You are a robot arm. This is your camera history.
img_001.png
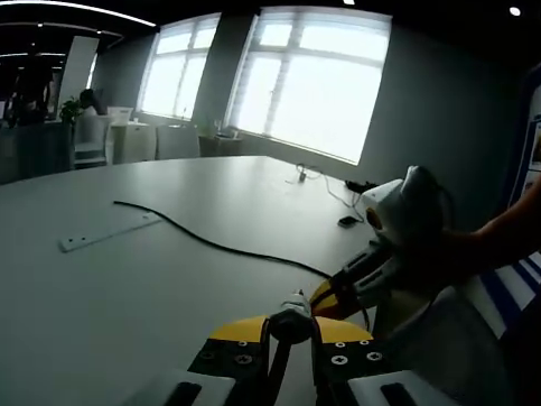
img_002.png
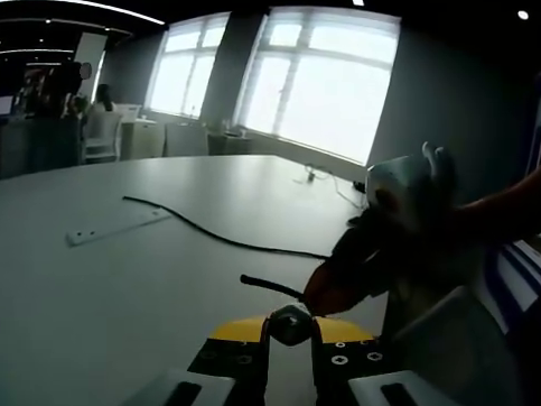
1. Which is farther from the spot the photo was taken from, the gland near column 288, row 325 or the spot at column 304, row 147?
The spot at column 304, row 147
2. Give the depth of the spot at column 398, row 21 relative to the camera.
1.79 m
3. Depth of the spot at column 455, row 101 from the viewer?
1.61 m
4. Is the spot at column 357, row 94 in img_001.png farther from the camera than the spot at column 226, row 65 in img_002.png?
Nope
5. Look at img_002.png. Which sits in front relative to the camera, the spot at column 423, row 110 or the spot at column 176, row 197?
The spot at column 176, row 197
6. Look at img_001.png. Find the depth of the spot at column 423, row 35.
1.62 m
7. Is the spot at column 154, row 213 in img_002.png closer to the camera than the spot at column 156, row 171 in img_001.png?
Yep
